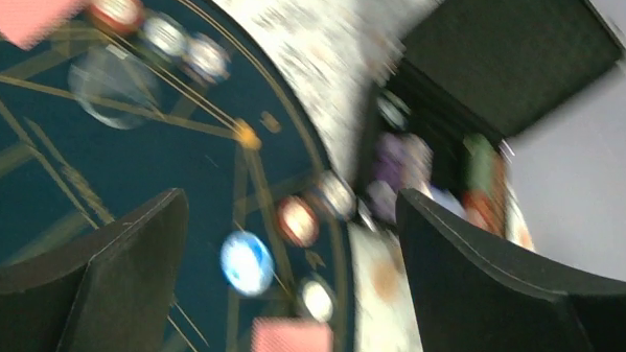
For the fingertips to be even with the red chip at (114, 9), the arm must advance 23.7 cm.
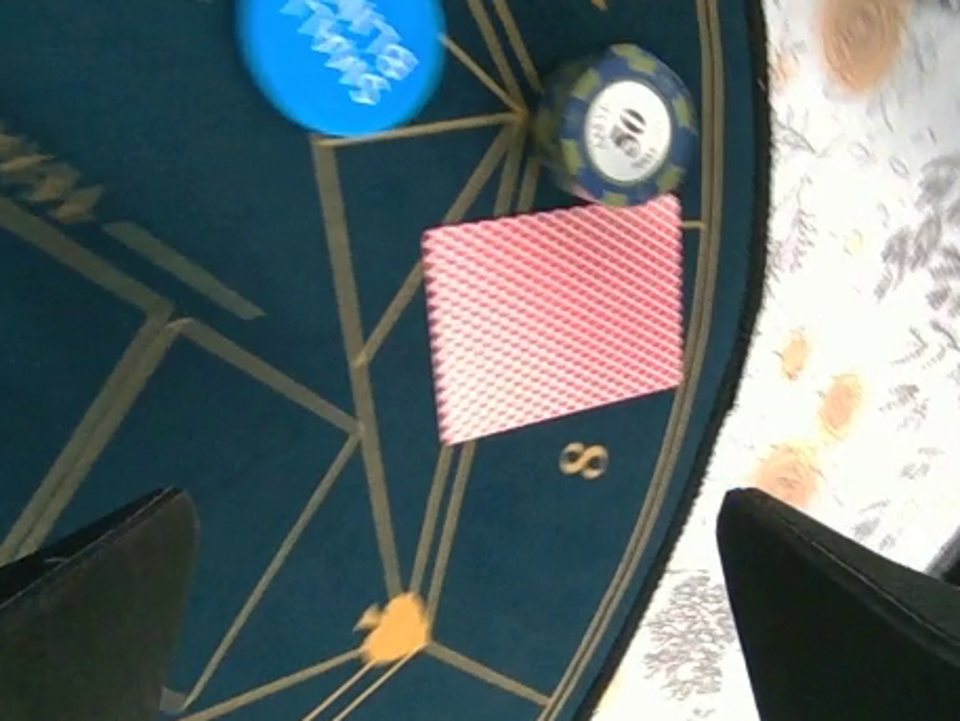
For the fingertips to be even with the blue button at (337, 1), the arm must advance 12.7 cm.
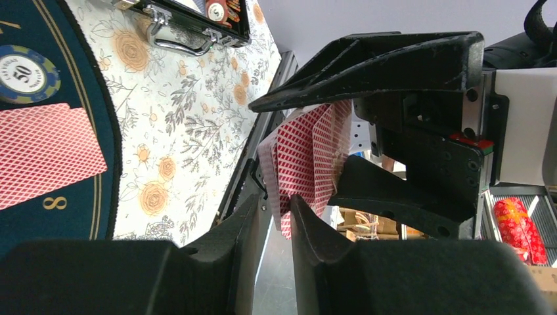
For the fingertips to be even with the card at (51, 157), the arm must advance 7.2 cm.
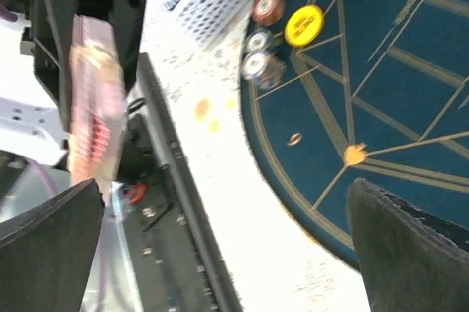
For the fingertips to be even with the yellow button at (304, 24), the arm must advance 35.5 cm.
